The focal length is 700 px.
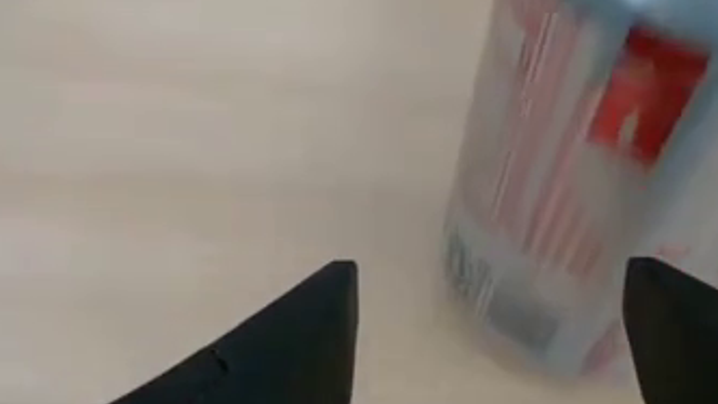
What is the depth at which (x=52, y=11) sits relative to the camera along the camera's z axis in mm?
239

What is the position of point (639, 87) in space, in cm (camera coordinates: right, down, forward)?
(4.4, -1.8, 10.6)

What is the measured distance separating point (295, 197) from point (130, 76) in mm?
67

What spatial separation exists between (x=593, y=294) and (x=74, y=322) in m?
0.122

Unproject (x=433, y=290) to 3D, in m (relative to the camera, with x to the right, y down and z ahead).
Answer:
(0.020, 0.023, 0.188)

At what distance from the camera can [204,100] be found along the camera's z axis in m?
0.220

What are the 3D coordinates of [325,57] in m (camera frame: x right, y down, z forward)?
(-0.011, -0.049, 0.236)

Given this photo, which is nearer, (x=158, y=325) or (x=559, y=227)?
(x=559, y=227)

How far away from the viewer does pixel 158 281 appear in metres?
0.185

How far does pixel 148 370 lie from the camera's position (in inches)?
6.77

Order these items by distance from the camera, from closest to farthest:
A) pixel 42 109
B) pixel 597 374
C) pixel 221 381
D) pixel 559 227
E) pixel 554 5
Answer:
pixel 221 381 < pixel 554 5 < pixel 559 227 < pixel 597 374 < pixel 42 109

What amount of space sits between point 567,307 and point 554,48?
67 mm

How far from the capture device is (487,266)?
0.163m

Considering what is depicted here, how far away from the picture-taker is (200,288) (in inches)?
7.34

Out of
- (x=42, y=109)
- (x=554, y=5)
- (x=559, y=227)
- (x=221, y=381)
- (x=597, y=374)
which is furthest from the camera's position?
(x=42, y=109)

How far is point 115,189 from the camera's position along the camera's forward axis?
0.654ft

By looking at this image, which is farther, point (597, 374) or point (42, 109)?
point (42, 109)

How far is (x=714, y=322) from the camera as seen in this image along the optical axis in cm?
7.7

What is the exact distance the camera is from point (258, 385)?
0.069m

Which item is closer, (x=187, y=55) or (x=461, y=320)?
(x=461, y=320)

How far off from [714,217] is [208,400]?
0.099 meters

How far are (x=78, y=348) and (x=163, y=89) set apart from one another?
8.5cm
